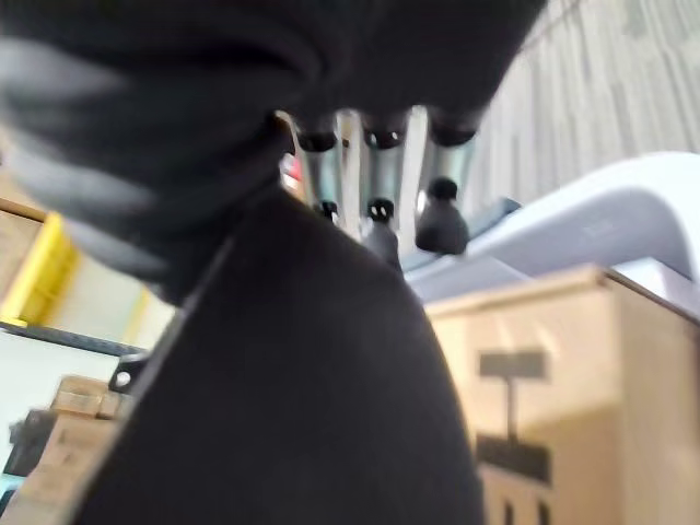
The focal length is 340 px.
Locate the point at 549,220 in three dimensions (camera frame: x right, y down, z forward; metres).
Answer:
(0.147, -0.040, 0.232)

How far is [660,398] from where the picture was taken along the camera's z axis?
13.7 centimetres

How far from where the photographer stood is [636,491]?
0.410 feet

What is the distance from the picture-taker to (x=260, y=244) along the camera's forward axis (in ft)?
0.205

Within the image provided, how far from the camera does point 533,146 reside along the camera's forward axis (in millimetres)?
925

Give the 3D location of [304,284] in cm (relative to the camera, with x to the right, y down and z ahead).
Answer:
(-0.5, 0.1, 6.5)

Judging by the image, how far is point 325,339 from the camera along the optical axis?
0.206ft

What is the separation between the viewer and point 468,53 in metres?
0.072

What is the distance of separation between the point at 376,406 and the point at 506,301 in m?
0.152

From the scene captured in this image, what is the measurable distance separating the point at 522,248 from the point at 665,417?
0.139 metres

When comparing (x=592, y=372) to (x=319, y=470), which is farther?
(x=592, y=372)

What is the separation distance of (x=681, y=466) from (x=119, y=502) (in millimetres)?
190

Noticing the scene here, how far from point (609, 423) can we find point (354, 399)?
13.0 cm

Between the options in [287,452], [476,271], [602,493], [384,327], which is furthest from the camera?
[476,271]

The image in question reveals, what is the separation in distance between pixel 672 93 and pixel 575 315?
82.0cm

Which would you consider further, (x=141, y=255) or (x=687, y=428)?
(x=687, y=428)

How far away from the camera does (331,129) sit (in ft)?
0.348

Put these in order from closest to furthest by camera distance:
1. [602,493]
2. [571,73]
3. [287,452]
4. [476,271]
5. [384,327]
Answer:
[287,452] → [384,327] → [602,493] → [476,271] → [571,73]

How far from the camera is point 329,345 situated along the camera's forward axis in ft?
0.206

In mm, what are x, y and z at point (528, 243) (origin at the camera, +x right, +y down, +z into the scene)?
(141, -26, 246)

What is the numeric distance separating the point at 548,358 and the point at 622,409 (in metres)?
0.033

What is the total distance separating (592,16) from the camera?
0.864m

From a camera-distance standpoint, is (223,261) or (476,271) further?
(476,271)
